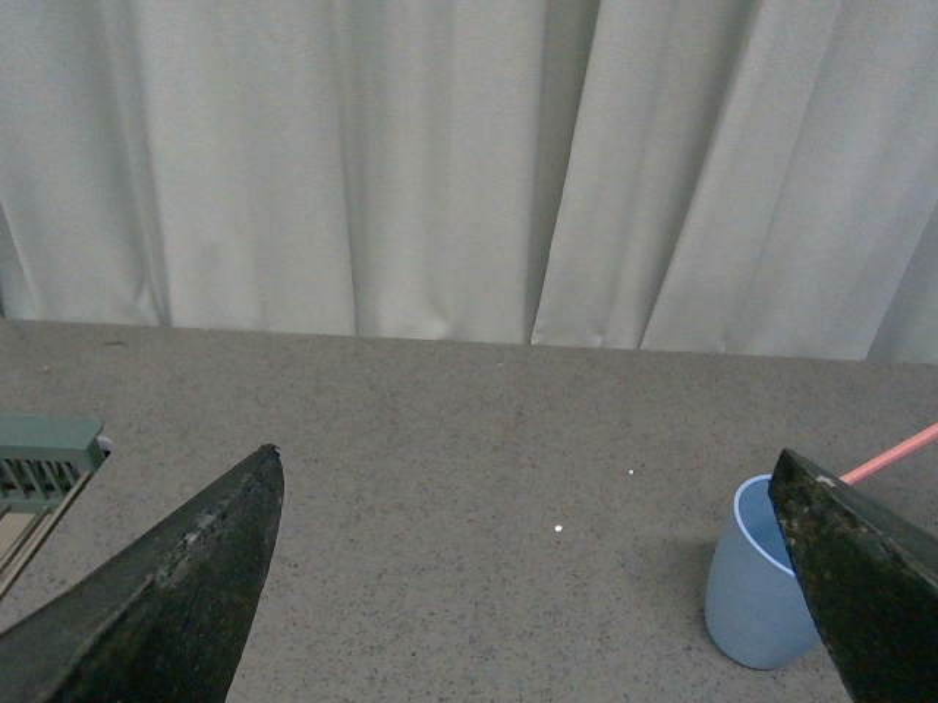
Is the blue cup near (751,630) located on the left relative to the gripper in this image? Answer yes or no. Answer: no
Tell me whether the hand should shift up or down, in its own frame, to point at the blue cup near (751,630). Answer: It's down in the gripper's frame.
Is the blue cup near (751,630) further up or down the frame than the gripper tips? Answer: In the frame, the blue cup near (751,630) appears further down.
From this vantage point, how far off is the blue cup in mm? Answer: Its depth is about 340 millimeters.
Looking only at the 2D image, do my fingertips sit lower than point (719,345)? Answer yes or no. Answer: Yes.
